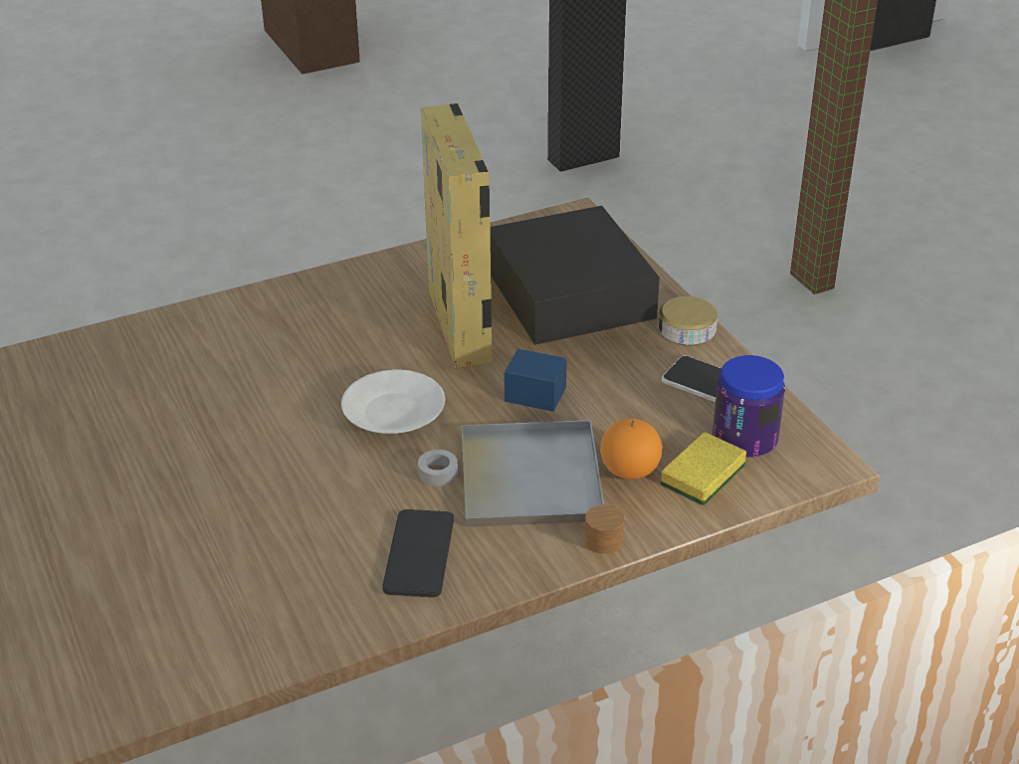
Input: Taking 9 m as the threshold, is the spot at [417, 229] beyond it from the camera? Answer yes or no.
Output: no
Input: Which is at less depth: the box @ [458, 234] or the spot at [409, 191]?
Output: box @ [458, 234]
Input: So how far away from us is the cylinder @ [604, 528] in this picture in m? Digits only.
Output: 1.82
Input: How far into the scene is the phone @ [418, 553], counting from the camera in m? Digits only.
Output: 1.83
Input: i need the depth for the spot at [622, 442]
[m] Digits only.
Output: 1.91
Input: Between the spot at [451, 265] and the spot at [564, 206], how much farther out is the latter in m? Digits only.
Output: 0.46
